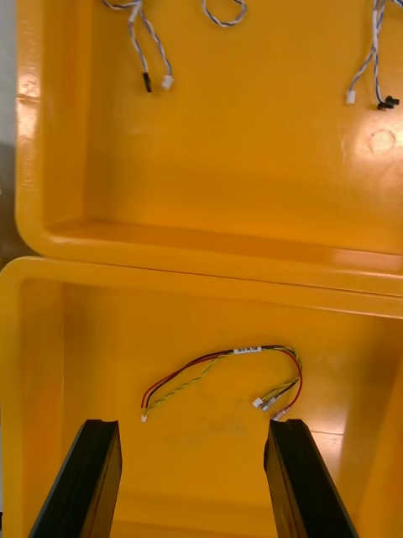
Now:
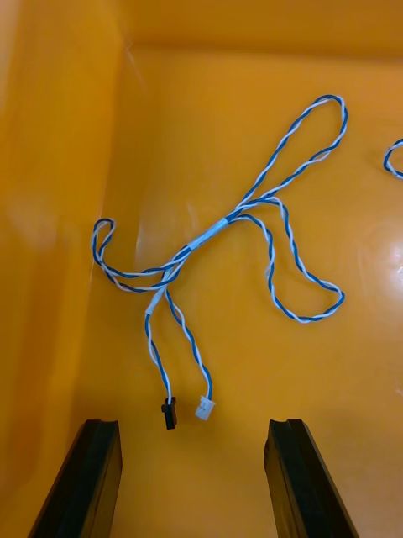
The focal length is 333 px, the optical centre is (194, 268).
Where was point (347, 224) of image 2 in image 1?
out of view
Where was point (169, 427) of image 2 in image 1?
[147, 88]
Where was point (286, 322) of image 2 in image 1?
[214, 27]
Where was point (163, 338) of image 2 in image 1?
[141, 42]
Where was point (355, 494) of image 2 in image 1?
[250, 129]
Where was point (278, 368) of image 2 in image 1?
[209, 57]
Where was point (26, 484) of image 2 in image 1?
[71, 111]
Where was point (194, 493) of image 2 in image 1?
[163, 136]
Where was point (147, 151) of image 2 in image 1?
out of view
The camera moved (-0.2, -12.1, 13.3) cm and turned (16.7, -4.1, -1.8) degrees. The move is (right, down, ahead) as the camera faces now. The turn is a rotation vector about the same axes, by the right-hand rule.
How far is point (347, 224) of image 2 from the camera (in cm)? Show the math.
In image 1: out of view, so can't triangulate
Estimated depth ≈ 14.1 cm
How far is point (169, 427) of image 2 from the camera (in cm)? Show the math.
In image 1: (147, 88)
Lens distortion: small
With the camera's turn undone = (147, 88) rotated by (-16.7, 4.1, 1.8) degrees = (178, 199)
Disparity in y = 199 − 427 = -228 px
Pixels from centre = 199 − 268 = -69 px
Depth = (focal length × move down − pixels from centre × move ahead) / disparity = (333 × (-12.1) − (-69) × 13.3) / (-228) = (-4029.3 − (-917.7)) / (-228) = -3111.6 / (-228) = 13.6 cm
